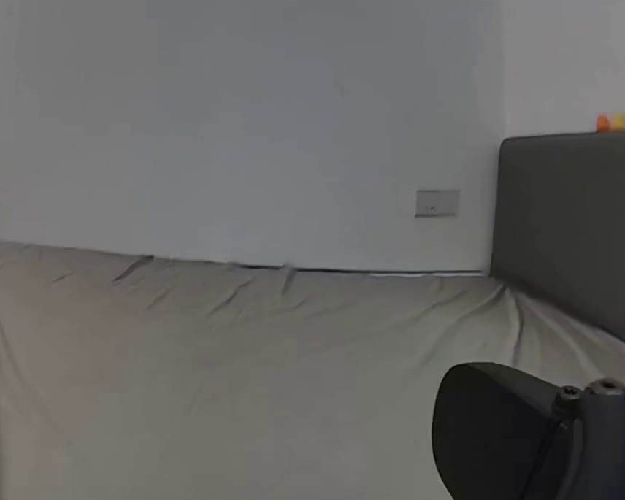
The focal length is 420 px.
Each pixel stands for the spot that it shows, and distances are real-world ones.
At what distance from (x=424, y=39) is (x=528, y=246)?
81.9 centimetres

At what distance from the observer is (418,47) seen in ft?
4.580

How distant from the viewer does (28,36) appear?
45.84 inches

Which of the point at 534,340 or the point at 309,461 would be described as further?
the point at 534,340

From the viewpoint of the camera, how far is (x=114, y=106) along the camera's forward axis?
129.1 cm

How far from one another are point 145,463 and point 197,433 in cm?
10.2

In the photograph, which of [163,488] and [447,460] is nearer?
[447,460]

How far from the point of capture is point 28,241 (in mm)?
1359

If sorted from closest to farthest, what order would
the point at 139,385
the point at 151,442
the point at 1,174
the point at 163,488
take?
the point at 163,488 → the point at 151,442 → the point at 139,385 → the point at 1,174

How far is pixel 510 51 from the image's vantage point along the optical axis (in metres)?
1.401

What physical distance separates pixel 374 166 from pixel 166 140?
0.752 m

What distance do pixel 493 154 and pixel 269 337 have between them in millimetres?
1132

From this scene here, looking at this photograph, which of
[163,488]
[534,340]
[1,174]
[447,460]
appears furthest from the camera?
[1,174]

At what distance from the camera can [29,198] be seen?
1.321 metres

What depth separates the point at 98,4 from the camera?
1.184 m

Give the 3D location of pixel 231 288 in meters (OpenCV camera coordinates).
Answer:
(-0.239, 0.119, 1.236)

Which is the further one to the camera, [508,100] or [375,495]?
[508,100]

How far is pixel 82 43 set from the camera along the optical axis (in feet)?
3.978

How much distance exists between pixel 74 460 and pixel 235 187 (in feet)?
3.587

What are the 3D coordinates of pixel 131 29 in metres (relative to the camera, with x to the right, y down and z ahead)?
(-0.626, -0.783, 1.231)

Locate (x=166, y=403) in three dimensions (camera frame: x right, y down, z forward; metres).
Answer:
(-0.228, 0.267, 0.650)

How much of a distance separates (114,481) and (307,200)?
1146 millimetres

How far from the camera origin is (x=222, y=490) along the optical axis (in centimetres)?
48.5
